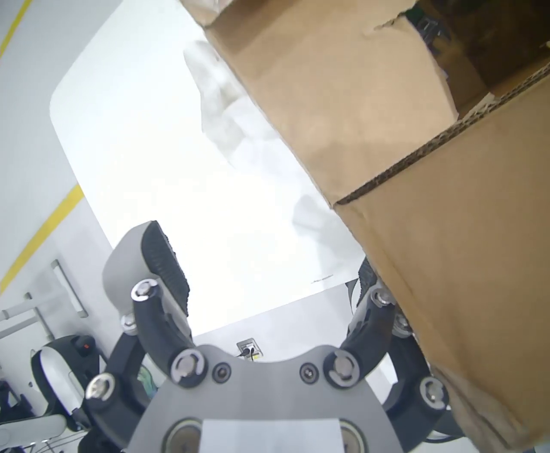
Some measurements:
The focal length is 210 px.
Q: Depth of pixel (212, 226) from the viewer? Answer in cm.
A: 34.5 centimetres.
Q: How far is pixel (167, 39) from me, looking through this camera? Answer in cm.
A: 30.2 centimetres.
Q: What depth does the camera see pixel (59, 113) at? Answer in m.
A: 0.393 metres.
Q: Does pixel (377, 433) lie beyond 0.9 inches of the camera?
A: Yes.
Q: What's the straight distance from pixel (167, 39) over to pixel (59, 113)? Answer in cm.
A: 30.2 centimetres.
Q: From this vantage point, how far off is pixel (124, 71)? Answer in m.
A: 0.333 metres.
